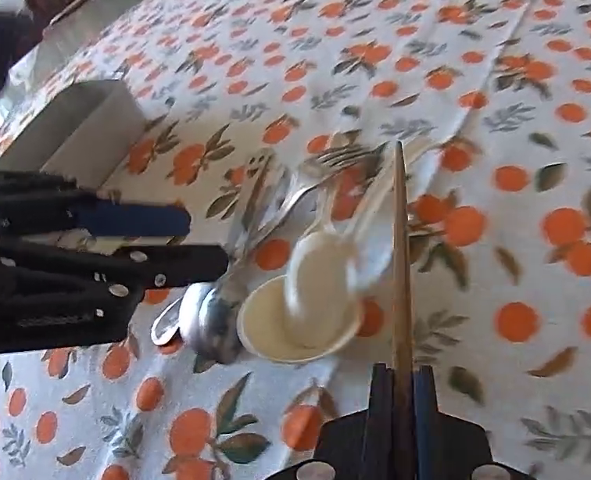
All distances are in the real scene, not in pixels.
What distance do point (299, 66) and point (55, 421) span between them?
0.341 m

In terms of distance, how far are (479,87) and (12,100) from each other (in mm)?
787

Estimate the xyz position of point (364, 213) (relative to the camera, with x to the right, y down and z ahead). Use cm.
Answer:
(3.9, -1.5, 27.0)

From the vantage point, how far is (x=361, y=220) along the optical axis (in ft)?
0.878

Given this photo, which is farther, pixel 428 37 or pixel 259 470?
pixel 428 37

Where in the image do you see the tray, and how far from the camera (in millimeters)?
(93, 117), 377 millimeters

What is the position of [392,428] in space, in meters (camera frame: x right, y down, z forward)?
(0.020, 0.041, 0.097)

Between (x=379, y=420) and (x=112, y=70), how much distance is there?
2.038ft

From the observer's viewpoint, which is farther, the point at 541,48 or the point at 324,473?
the point at 541,48

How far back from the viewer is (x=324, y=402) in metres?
0.210

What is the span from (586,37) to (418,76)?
6.11 inches

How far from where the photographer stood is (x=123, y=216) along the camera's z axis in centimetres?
23.1

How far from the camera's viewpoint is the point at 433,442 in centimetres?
8.6

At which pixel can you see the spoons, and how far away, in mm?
(312,291), 225 mm

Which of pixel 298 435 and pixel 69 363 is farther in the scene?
pixel 69 363

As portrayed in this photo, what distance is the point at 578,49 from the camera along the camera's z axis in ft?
1.043

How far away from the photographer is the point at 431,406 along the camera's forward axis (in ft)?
0.319

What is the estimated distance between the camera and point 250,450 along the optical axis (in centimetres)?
20.7

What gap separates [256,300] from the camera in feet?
0.770
